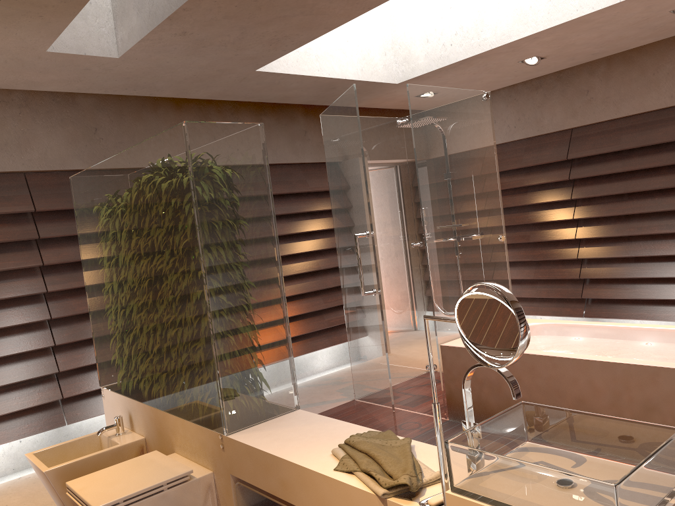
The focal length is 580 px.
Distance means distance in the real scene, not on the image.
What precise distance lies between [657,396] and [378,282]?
1.61 m

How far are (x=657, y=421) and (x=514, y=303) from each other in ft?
7.09

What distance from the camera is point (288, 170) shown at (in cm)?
559

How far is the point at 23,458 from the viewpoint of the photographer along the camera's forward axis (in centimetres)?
408

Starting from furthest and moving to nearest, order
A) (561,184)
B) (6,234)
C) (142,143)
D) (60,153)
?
(561,184) → (60,153) → (6,234) → (142,143)

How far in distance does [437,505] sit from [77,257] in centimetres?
351

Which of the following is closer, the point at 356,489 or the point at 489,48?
the point at 356,489

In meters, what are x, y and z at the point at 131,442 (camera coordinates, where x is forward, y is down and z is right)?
(2.84, 0.92, -1.00)

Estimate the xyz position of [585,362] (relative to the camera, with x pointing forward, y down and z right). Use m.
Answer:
(3.07, 0.58, 1.30)

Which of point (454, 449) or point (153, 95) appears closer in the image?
point (454, 449)

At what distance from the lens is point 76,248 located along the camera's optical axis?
13.9ft

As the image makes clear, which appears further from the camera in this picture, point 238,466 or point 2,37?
point 2,37

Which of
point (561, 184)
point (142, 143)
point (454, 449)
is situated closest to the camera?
point (454, 449)

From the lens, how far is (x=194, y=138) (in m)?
2.19

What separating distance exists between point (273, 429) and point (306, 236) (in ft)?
11.5

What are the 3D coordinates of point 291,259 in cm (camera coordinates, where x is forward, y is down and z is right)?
(551, 7, -43)

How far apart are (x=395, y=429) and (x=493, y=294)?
2692mm

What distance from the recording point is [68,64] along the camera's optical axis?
3470mm

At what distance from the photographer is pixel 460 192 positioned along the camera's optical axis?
4.04m

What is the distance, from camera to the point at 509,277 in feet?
14.3

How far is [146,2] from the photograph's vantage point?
3109mm

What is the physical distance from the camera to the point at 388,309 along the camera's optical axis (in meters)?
4.79

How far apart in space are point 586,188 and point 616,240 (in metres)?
0.55
